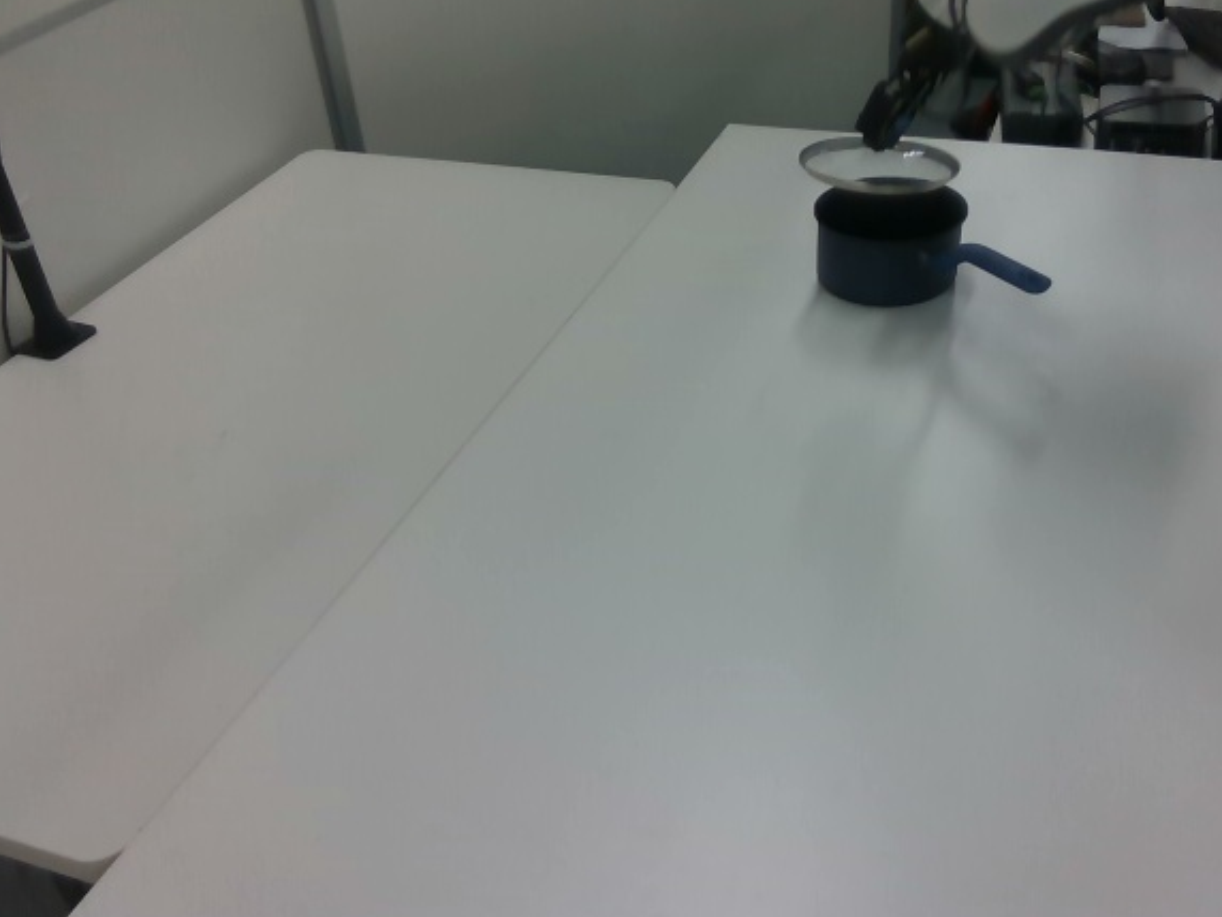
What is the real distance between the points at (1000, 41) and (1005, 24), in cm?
1.6
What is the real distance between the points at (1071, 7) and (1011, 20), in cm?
4.9
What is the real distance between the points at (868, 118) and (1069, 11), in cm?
30.0
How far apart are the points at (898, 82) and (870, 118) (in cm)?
5.1
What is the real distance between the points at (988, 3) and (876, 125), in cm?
25.3
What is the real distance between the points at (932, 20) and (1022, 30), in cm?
18.6
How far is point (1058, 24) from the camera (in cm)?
105.7
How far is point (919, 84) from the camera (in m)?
1.304
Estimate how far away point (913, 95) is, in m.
1.311
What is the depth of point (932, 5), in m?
1.218
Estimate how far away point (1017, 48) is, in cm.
108.5
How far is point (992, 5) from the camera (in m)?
1.073
